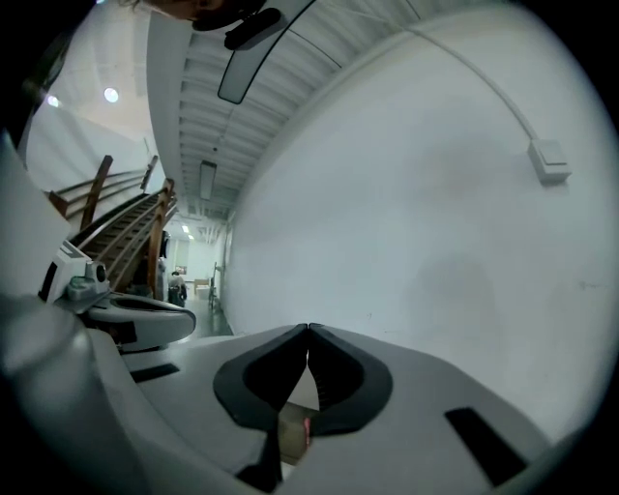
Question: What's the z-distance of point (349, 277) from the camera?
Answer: 0.50 m

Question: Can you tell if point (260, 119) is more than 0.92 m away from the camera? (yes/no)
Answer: yes

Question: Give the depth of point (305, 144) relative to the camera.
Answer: 0.91 m

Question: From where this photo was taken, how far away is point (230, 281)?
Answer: 2.27 m

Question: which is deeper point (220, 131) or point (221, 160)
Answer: point (221, 160)

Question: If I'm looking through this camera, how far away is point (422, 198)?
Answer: 0.34 m

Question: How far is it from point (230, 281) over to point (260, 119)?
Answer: 2.40 m

